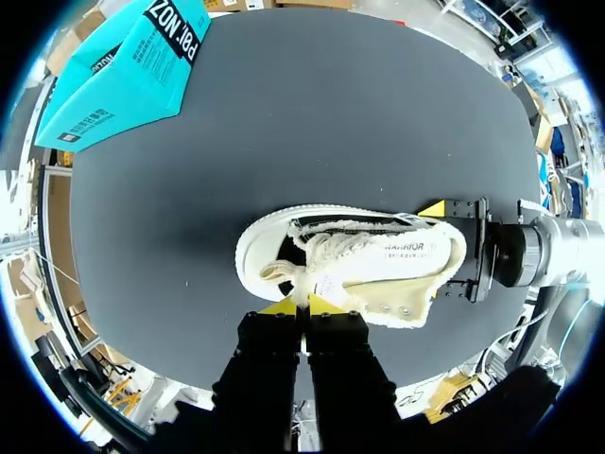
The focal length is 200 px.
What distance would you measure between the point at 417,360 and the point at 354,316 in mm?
312

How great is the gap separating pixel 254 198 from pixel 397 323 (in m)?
0.188

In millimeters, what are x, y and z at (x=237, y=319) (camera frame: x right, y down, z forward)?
(-86, 126, 227)

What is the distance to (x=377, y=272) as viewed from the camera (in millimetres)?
199

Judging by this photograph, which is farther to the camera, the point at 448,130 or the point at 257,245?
the point at 448,130

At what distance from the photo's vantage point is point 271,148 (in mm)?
215

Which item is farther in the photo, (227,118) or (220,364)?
(220,364)

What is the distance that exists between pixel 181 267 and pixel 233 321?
9.8 cm

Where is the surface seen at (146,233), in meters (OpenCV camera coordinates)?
(-0.222, 0.016, 0.216)

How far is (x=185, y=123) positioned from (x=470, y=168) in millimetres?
419

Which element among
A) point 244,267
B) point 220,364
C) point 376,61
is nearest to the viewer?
point 244,267

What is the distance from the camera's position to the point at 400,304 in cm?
15.0

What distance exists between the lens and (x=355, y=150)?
218 millimetres

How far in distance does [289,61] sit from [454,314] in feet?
1.529

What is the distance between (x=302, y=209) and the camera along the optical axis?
201 millimetres

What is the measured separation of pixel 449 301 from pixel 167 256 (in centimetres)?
42.1

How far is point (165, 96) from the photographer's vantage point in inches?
6.53

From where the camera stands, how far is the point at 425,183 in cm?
22.2

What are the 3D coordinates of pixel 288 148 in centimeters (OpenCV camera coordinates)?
(-1.8, -8.2, 21.6)

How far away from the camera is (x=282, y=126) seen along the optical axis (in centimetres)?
21.4

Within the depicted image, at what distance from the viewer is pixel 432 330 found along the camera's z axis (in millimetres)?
240

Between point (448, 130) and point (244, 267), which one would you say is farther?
point (448, 130)

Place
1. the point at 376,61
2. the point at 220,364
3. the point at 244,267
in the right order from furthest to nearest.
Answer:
the point at 220,364 > the point at 376,61 > the point at 244,267
